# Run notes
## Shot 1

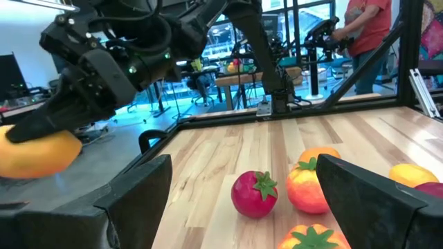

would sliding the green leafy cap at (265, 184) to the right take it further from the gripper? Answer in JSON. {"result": true}
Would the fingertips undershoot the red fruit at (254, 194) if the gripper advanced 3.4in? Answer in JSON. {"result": true}
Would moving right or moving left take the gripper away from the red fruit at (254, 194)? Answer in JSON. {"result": "left"}
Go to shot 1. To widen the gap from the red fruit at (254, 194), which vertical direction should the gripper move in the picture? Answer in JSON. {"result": "up"}
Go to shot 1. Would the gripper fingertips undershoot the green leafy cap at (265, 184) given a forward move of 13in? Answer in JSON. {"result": false}
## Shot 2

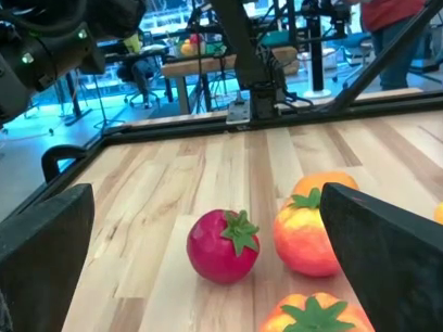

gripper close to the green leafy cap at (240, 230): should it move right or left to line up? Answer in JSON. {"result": "right"}
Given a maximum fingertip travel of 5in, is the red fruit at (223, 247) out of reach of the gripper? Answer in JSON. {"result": true}
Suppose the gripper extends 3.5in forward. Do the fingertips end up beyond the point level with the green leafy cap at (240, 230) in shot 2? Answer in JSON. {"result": false}
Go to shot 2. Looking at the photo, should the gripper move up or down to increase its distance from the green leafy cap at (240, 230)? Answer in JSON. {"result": "up"}
